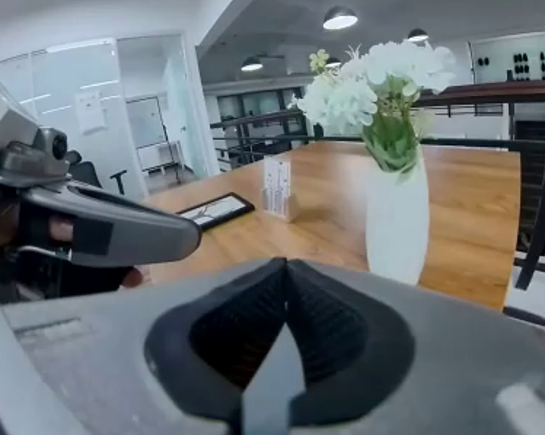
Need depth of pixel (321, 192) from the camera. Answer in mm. 615
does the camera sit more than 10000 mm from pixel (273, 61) No
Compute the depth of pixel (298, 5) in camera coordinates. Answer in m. 2.857
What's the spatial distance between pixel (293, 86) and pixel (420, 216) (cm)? 593.8
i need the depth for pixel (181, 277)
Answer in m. 0.401
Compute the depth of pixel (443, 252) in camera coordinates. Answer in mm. 313
